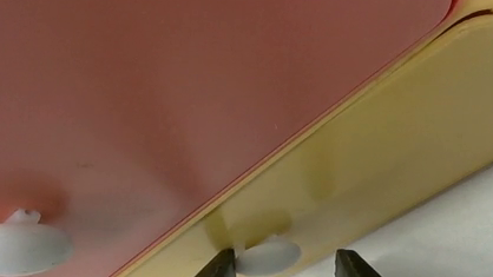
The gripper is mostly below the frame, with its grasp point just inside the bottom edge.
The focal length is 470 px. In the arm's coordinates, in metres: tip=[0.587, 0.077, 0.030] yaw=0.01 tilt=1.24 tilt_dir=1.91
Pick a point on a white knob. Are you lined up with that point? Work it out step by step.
White knob: at (17, 248)
Spot straight below the gripper: (282, 265)
Offset right in the picture ≈ 0.002 m
Offset up in the picture ≈ -0.003 m
Picture right, in the arm's axes = (cos(yaw), sin(yaw)) = (cos(0.01), sin(0.01)) = (1.000, 0.010)
Picture up, in the arm's axes = (-sin(yaw), cos(yaw)) = (-0.010, 1.000)
Move = offset right × picture right + offset up × picture up = 0.002 × (1.000, 0.010) + (-0.003) × (-0.010, 1.000) = (0.002, -0.003) m
Target = tip + move = (0.587, 0.077) + (0.002, -0.003) = (0.589, 0.074) m
Distance to move = √(0.002² + (-0.003)²) = 0.004 m
Lined up (within 0.02 m)? 0.004 < 0.02, so yes
